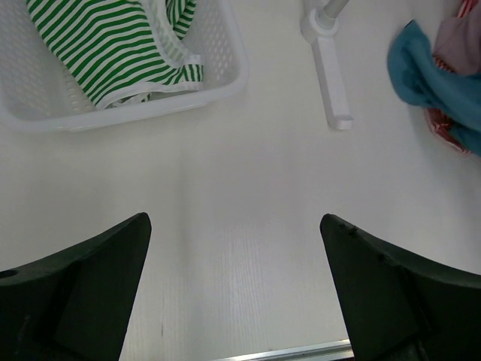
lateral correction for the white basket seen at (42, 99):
9.3 inches to the left.
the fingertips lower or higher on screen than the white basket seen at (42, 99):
Lower.
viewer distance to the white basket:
13.5 inches.
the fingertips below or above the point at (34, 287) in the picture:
Above.
